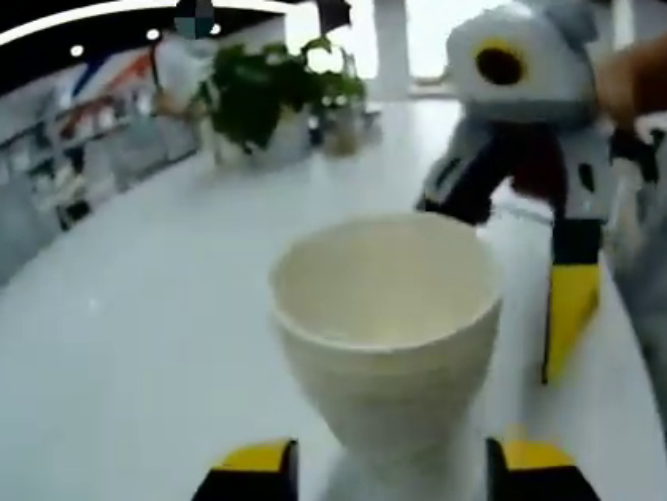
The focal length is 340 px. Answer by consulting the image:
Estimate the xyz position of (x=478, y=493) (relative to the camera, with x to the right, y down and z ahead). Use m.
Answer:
(0.067, 0.116, 0.121)

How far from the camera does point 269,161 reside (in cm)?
73.4

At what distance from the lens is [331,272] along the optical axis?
0.398ft

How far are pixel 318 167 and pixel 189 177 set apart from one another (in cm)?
41.9

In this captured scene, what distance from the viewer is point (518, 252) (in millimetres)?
296

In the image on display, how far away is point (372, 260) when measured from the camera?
0.127 metres

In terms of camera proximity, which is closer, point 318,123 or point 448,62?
point 448,62

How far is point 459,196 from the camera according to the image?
0.179 meters

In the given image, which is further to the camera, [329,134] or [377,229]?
[329,134]

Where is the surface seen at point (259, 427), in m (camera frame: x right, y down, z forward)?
(-0.048, 0.103, 0.181)

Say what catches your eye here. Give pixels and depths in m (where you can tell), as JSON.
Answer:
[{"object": "white desk", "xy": [96, 368], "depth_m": 0.250}, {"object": "potted plant", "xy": [258, 89], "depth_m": 0.598}, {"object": "cups", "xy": [385, 323]}]

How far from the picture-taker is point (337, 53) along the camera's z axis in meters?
0.669

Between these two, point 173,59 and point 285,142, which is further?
point 173,59

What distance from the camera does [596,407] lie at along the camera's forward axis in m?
0.139

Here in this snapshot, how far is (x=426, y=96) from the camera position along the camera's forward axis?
3.010 meters

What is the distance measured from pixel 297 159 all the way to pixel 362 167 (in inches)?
7.83

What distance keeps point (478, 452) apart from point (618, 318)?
169 mm
